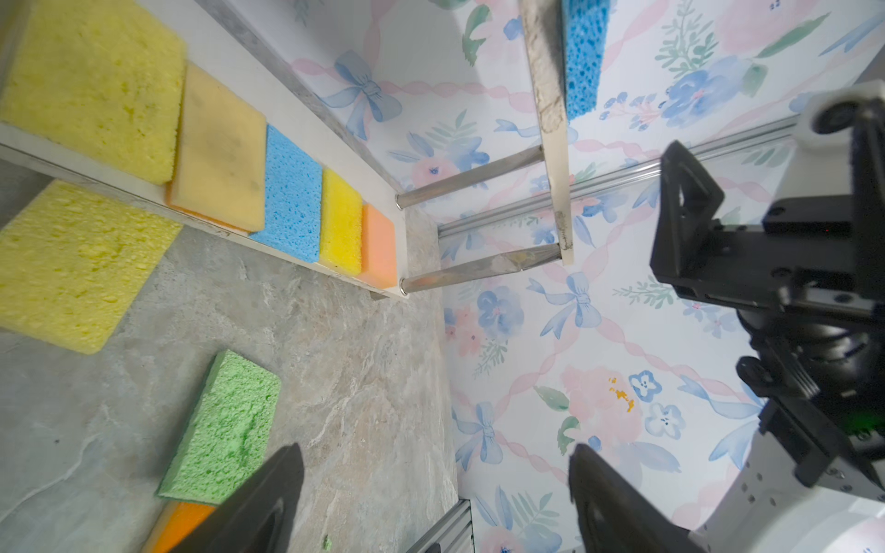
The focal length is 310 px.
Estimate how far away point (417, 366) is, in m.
0.688
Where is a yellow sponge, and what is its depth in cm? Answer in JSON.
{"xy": [84, 246], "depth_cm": 22.7}
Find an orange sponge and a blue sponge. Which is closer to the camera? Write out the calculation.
Orange sponge: pixel (379, 237), depth ≈ 45.3 cm
Blue sponge: pixel (293, 173), depth ≈ 34.3 cm
Compare the depths: 34.3 < 45.3
Closer to the camera: blue sponge
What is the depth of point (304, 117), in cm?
39.5
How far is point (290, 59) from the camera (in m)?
0.501
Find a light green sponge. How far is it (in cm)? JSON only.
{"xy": [219, 455], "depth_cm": 26.6}
